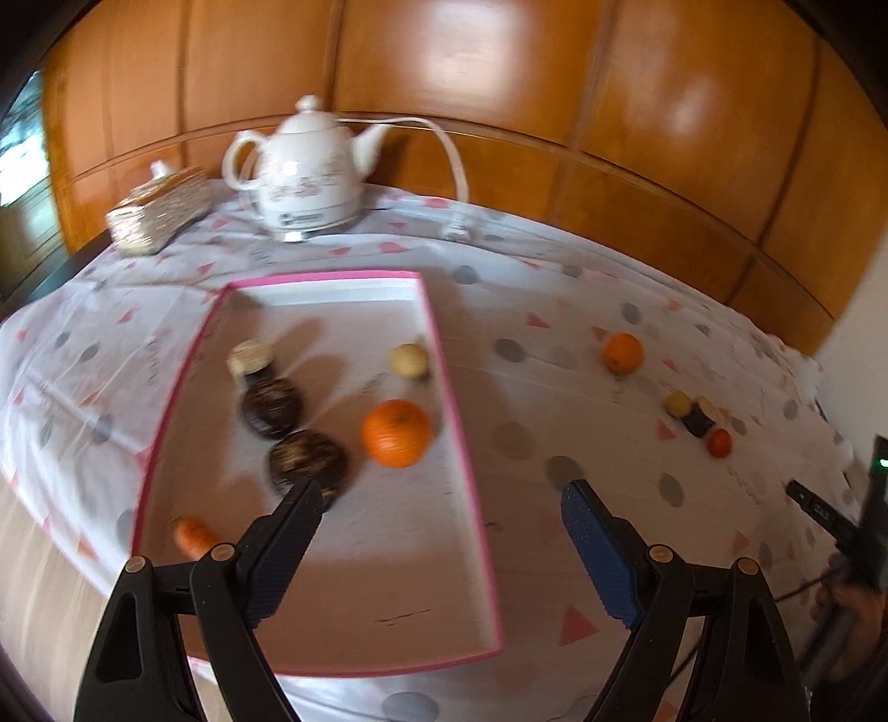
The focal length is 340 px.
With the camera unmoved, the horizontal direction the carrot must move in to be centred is right.
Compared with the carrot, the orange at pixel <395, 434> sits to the right in the photo.
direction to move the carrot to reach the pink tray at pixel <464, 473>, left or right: right
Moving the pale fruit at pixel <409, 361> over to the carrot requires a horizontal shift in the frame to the left.
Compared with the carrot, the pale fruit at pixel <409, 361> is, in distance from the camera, farther.
